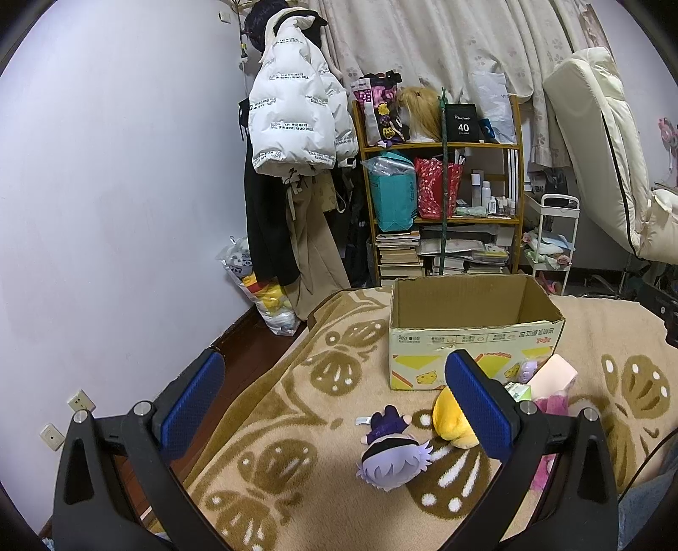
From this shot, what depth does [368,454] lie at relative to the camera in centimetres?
24.1

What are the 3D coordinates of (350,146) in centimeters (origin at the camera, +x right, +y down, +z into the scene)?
(5.6, -49.4, 91.0)

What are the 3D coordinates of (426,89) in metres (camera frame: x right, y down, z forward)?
(0.383, -0.787, 0.848)

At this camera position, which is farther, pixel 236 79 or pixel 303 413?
pixel 236 79

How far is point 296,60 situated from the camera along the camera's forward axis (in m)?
0.67

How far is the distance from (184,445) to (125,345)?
0.97 metres

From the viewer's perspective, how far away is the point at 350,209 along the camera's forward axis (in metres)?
1.23

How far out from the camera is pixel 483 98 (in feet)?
2.46

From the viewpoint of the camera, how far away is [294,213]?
40.21 inches

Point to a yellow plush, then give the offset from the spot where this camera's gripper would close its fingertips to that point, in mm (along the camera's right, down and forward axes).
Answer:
(454, 420), offset (129, 121, 100)

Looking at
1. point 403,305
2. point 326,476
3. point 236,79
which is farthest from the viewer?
point 236,79

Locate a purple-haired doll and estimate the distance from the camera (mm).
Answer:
[392,454], 222 mm

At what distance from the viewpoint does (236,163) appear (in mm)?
1118

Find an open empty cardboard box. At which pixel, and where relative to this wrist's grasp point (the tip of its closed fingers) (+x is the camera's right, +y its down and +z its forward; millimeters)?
[470,335], offset (162, 36, 146)

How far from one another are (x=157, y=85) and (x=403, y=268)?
136.5 centimetres

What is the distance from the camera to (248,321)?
1.28 m

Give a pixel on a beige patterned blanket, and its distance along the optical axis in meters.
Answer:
[305,407], 0.360 meters

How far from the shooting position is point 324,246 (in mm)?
1132

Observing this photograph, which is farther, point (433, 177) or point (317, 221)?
point (317, 221)

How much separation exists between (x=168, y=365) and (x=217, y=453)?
775 millimetres

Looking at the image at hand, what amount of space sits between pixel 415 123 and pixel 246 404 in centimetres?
113.2
